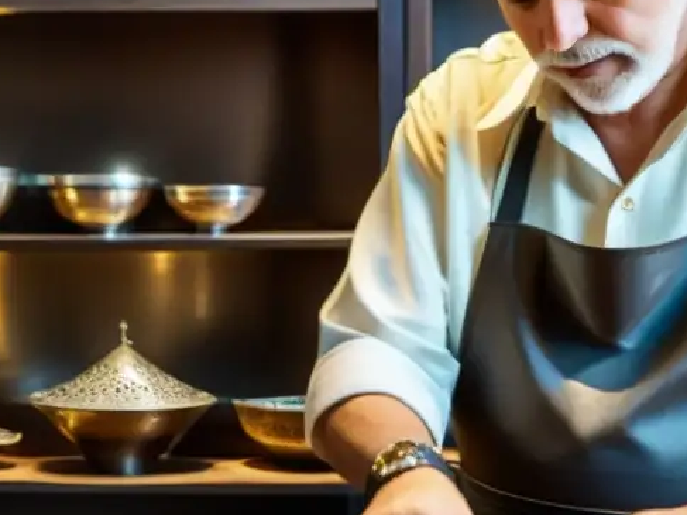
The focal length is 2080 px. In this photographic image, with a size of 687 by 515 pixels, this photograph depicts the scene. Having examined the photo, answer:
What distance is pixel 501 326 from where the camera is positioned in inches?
96.5

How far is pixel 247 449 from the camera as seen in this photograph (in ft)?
14.2

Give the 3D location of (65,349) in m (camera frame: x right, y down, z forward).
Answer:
(-0.58, 0.19, 4.38)

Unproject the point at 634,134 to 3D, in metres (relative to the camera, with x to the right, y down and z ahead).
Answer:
(0.35, -0.15, 2.48)

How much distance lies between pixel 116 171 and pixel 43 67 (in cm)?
27

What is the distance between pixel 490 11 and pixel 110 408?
1114mm

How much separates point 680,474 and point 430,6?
70.7 inches

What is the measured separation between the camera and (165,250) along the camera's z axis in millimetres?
4074

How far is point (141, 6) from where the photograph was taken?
157 inches

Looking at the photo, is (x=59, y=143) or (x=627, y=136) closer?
(x=627, y=136)

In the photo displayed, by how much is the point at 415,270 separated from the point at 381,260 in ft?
0.16

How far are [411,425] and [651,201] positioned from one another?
1.33 feet

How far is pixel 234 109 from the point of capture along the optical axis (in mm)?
4310

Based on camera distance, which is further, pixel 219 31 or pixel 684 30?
pixel 219 31

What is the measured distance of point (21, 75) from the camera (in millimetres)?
4367

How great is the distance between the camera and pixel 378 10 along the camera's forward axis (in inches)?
155

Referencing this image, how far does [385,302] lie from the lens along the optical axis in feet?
8.14

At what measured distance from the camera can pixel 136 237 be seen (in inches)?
158

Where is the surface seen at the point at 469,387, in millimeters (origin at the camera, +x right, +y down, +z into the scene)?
(150, 155, 2476)

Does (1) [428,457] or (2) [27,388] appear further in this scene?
(2) [27,388]

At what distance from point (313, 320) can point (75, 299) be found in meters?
0.50
